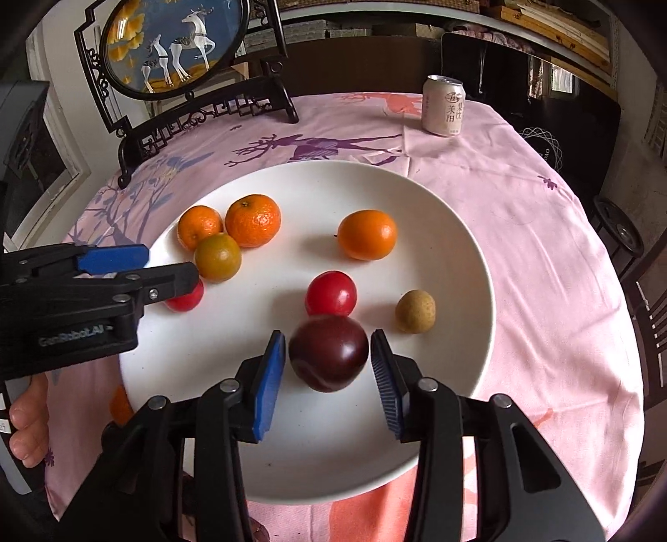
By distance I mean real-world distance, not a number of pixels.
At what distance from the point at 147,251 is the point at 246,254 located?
84 millimetres

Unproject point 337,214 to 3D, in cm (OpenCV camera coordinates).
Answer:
(0.6, -4.9, 21.5)

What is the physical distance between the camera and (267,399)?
0.252 ft

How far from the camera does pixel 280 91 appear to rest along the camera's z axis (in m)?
0.384

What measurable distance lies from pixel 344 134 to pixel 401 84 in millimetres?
771

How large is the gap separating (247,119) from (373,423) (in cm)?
54.7

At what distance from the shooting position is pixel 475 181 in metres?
0.233

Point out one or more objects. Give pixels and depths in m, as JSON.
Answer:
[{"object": "smooth orange citrus", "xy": [367, 234], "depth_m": 0.162}, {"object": "white plate", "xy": [459, 259], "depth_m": 0.151}, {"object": "red plum", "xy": [332, 294], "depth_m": 0.142}, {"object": "small tan longan-like fruit", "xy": [416, 312], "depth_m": 0.134}, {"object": "pink printed cloth", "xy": [542, 250], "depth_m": 0.170}, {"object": "pale drink can", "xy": [443, 105], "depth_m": 0.280}]

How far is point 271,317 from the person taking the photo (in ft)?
0.543

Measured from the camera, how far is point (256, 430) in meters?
0.063

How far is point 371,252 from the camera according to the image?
16.6cm

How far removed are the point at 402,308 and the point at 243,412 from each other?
3.99 inches

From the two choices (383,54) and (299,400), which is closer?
(299,400)

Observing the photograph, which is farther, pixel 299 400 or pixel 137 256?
pixel 137 256

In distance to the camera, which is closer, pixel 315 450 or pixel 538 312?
pixel 315 450

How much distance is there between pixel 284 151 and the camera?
12.14 inches

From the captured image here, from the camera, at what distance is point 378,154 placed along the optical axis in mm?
281

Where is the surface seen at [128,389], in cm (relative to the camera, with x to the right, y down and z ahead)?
(-12.4, 7.2, 10.9)
